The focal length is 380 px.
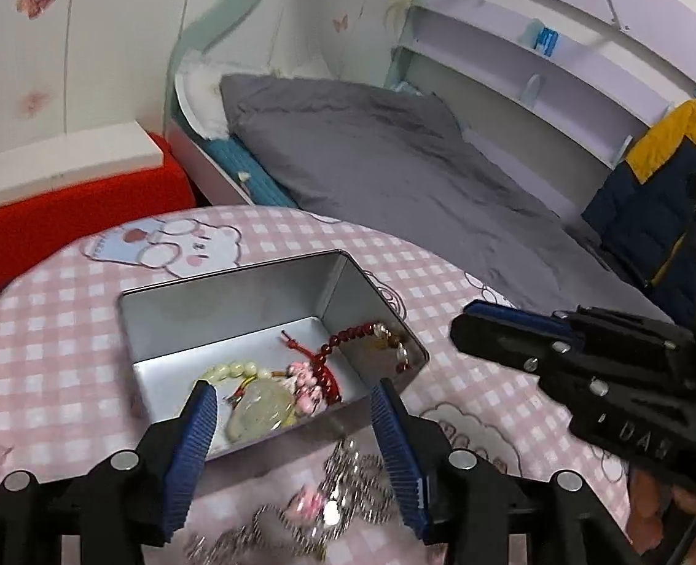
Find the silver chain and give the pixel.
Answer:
(322,503)

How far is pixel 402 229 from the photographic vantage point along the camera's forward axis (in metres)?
0.83

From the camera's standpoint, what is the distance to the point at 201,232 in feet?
0.99

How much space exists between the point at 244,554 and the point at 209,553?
18 millimetres

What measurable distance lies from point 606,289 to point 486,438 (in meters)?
0.96

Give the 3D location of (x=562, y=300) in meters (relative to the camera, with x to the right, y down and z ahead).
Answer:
(0.526, 0.040, 0.822)

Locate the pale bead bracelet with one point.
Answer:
(230,371)

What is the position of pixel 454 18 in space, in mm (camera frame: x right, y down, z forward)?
(528, -1188, 1375)

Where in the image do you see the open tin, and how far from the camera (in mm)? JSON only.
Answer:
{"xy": [230, 307], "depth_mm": 216}

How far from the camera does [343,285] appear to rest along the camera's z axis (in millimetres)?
248

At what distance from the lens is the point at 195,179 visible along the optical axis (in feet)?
3.67

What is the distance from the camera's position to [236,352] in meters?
0.24

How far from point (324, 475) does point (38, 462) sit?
163 millimetres

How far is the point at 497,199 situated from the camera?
3.687ft

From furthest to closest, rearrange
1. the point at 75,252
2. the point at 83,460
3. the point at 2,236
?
the point at 2,236
the point at 75,252
the point at 83,460

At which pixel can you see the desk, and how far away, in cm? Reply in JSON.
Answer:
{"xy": [58, 344], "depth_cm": 18.8}

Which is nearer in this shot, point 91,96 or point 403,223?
point 403,223

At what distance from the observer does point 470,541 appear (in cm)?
5.4

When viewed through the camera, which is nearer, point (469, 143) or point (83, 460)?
point (83, 460)

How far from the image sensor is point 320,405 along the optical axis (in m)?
0.22

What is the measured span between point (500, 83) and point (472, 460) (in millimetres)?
1720
